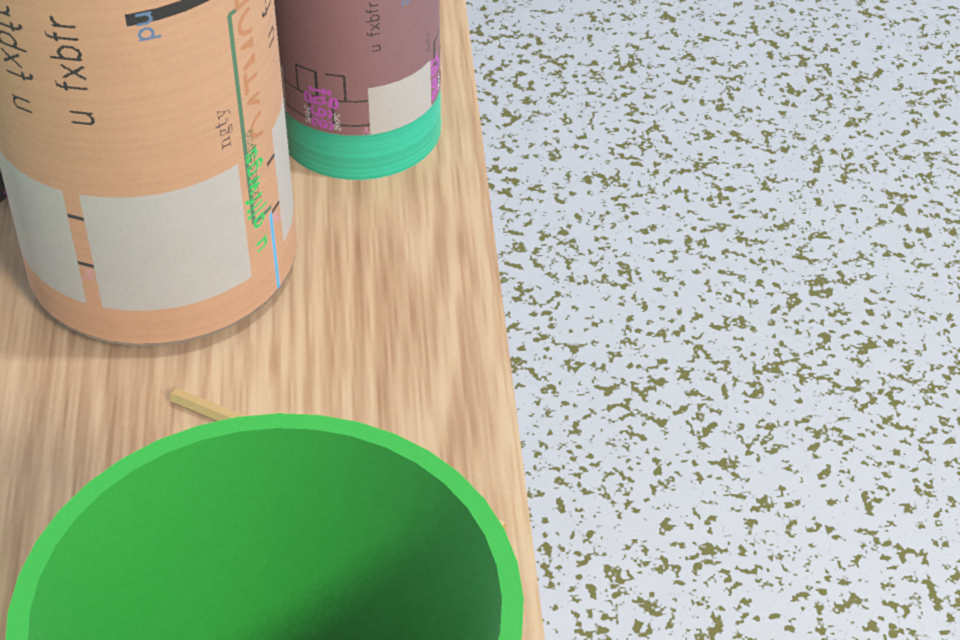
Question: What's the camera's distance to point x=216, y=458?
Answer: around 0.269 m

Question: Depth comparison between point x=483, y=60 and point x=129, y=138: which is farther?
Answer: point x=483, y=60

Question: In three-dimensional space, how far apart are point x=352, y=585 and point x=483, y=60?
Answer: around 1.677 m

Question: distance camera point x=274, y=502
Answer: around 0.277 m

Question: Depth estimate for point x=270, y=28, please.
Answer: around 0.389 m

Question: how far away is point x=352, y=585 from the camera in this shot
Answer: around 0.287 m

Question: What depth does the camera see point x=379, y=524 at?
Answer: around 0.276 m

Question: how far point x=379, y=524 from point x=274, y=502
Answer: around 0.017 m

